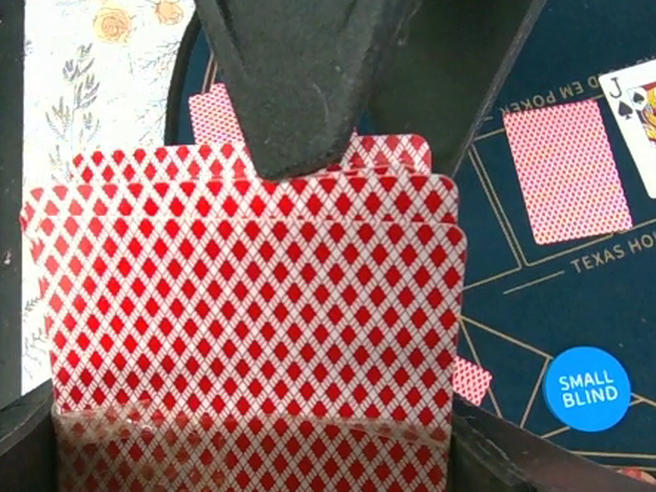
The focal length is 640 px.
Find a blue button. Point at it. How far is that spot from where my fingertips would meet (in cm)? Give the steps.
Where the fingertips would meet: pixel (243, 372), depth ≈ 14.9 cm
Blue button: pixel (587, 378), depth ≈ 37.9 cm
Ahead = object depth - fingertip depth = 37.9 - 14.9 = 23.0 cm
Right of the fingertips ≈ 20.4 cm
Down from the fingertips ≈ 3.2 cm
Total distance = √(ahead² + right² + down²) = √(23.0² + 20.4² + 3.2²) = 30.9 cm
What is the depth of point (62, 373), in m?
0.106
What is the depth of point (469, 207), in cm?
40.4
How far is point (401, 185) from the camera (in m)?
0.101
